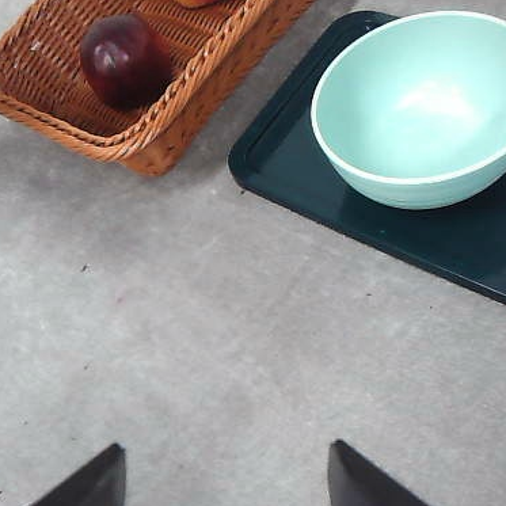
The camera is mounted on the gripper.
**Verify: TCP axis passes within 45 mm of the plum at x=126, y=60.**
no

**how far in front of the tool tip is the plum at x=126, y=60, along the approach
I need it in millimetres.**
374 mm

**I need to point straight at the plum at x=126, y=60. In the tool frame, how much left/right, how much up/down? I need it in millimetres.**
70 mm left, 84 mm up

